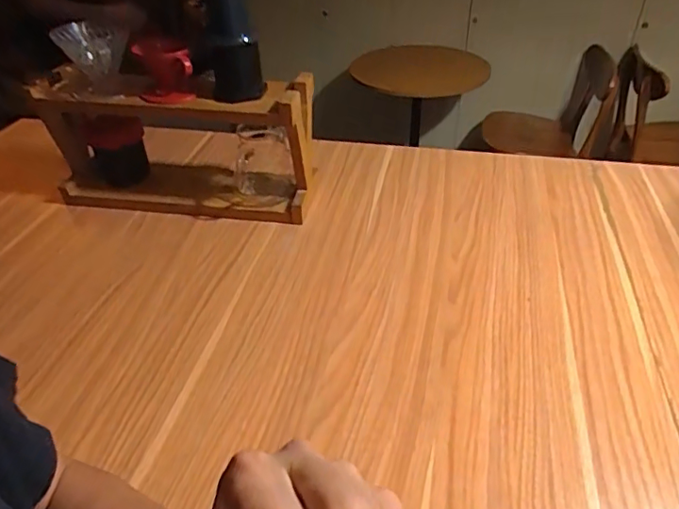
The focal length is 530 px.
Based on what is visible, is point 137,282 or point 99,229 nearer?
point 137,282

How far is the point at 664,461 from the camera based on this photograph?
538 mm

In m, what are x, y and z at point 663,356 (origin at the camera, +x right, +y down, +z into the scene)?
(0.398, 0.126, 0.648)

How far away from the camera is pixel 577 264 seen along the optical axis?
787mm

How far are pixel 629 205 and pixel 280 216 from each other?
0.60 metres

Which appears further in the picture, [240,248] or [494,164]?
[494,164]

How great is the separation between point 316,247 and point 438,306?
9.48 inches

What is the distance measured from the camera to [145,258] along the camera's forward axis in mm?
851

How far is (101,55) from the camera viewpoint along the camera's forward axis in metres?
0.78

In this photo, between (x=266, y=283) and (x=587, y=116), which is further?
(x=587, y=116)

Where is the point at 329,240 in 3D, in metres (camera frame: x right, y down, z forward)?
(-0.016, -0.023, 0.875)

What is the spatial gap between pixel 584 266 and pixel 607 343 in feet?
0.50

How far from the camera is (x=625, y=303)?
71.9 centimetres

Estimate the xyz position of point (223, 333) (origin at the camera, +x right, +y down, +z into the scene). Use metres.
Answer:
(-0.150, 0.102, 0.684)

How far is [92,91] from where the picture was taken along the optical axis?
0.82 metres

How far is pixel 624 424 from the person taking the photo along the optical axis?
1.897ft

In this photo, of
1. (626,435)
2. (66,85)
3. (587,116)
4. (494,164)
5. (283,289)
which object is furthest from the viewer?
(587,116)

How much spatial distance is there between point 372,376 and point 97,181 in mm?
626

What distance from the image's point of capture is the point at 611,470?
53.4 centimetres

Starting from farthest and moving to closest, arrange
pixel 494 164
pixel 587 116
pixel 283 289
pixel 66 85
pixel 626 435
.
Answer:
pixel 587 116 > pixel 494 164 > pixel 66 85 > pixel 283 289 > pixel 626 435

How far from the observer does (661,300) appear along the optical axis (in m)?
0.73

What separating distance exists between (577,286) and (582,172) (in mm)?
323

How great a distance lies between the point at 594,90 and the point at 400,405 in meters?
2.20
